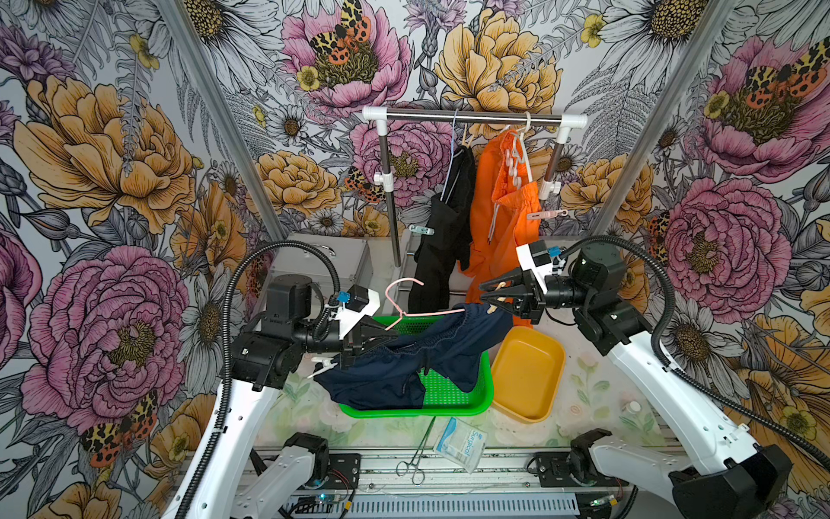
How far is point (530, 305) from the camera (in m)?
0.582
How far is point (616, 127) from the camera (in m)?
0.954
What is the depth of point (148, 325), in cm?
67.3
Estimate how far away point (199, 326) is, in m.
0.823
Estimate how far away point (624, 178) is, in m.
1.052
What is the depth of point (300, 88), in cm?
86.5
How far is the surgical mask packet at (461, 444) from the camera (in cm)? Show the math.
Endpoints: (440, 434), (482, 455)
Physical span ≈ 10.7 cm
Apparent span = sqrt((482 - 440)^2 + (455 - 434)^2) = 47 px
Focal length ≈ 330 px
Depth = focal length * physical span / apparent span = 330 * 10.7 / 47 = 75.1 cm
